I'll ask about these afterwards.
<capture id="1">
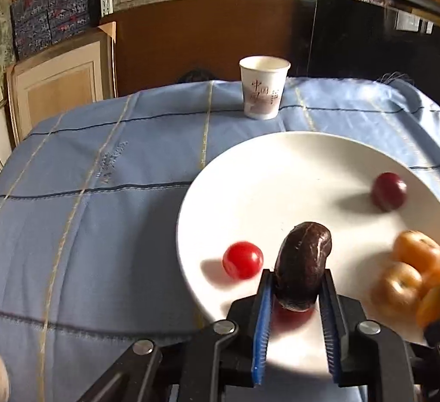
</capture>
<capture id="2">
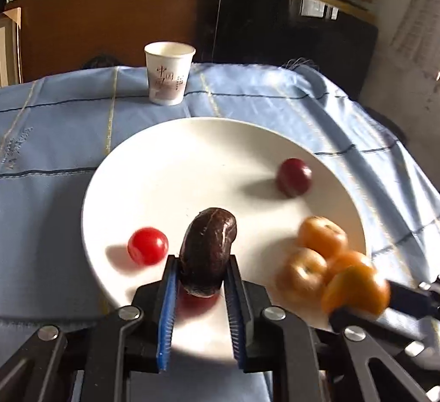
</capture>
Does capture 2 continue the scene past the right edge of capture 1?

yes

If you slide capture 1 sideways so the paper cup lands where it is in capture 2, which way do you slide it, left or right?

left

